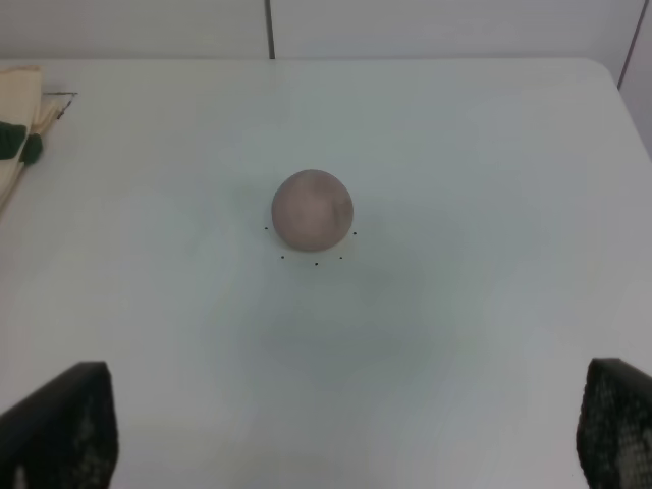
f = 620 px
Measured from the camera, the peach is 47 centimeters away.
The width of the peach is 7 centimeters.
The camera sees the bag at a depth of 62 centimeters.
